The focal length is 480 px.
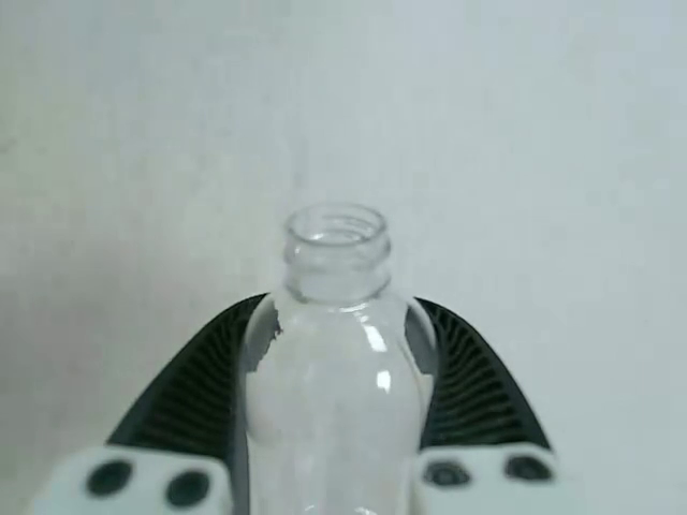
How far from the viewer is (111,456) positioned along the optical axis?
0.078 m

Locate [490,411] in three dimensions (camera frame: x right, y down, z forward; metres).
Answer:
(0.026, 0.029, 0.090)

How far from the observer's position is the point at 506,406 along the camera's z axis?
0.092m

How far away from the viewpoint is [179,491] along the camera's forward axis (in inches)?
2.90

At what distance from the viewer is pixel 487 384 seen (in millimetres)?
98

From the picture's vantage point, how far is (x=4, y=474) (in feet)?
0.562

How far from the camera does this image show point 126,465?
77 millimetres

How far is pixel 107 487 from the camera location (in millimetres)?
73

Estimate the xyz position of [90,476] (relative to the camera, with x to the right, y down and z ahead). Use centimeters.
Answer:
(-4.0, 3.4, 7.5)

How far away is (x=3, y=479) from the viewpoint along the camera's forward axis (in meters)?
0.171

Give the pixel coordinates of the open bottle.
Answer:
(335, 366)
